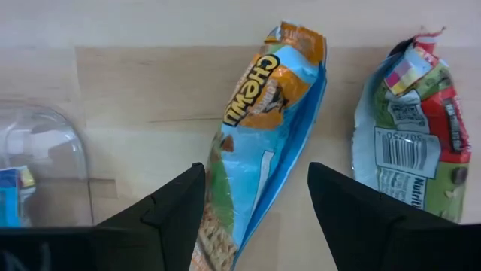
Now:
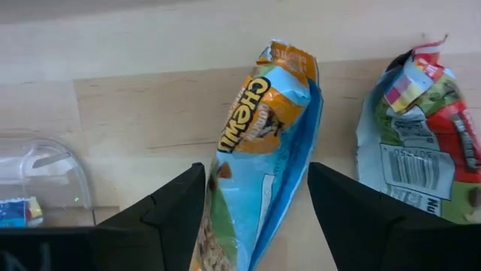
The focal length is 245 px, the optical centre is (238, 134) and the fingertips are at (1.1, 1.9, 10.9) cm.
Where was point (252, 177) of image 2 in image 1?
[253, 152]
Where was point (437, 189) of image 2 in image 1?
[423, 169]
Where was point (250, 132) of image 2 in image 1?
[257, 106]
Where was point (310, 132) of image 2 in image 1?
[311, 111]
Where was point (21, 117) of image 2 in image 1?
[17, 82]
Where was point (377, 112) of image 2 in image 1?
[376, 96]
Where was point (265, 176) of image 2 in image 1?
[265, 152]
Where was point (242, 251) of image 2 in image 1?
[238, 222]
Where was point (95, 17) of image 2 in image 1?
out of view
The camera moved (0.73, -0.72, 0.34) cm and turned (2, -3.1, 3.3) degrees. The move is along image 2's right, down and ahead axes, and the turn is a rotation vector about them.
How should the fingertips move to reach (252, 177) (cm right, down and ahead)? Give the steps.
Same point in image 1: (253, 152)
Lens distortion: small
Without the rotation = (253, 152) rotated by (-2, 3.1, -3.3) degrees = (268, 159)
Disparity in y = 159 - 177 = -18 px
Pixels from centre = 159 - 134 = 25 px
Depth = (focal length * move down - pixels from centre * move ahead) / disparity = (245 * (-0.72) - 25 * 0.34) / (-18) = (-176.4 - 8.5) / (-18) = -184.9 / (-18) = 10.3 cm
Right of the camera = (x - centre x) * depth / focal length = (252 - 238) * 10.3 / 245 = 0.6 cm
Down from the camera = (y - centre y) * depth / focal length = (177 - 134) * 10.3 / 245 = 1.8 cm
From the fingertips = (right, down, depth) - fingertips = (0.6, 1.8, 10.3) - (1.1, 1.9, 10.9) = (-0.5, -0.1, -0.6) cm
Between the fingers? yes
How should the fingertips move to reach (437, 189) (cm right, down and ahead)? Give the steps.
Same point in image 1: (423, 169)
Lens distortion: small
Without the rotation = (423, 169) rotated by (-2, 3.1, -3.3) degrees = (448, 168)
Disparity in y = 168 - 189 = -21 px
Pixels from centre = 168 - 134 = 34 px
Depth = (focal length * move down - pixels from centre * move ahead) / disparity = (245 * (-0.72) - 34 * 0.34) / (-21) = (-176.4 - 11.56) / (-21) = -187.96 / (-21) = 9.0 cm
Right of the camera = (x - centre x) * depth / focal length = (437 - 238) * 9.0 / 245 = 7.3 cm
Down from the camera = (y - centre y) * depth / focal length = (189 - 134) * 9.0 / 245 = 2.0 cm
From the fingertips = (right, down, depth) - fingertips = (7.3, 2.0, 9.0) - (1.1, 1.9, 10.9) = (6.2, 0.1, -1.9) cm
Between the fingers? no
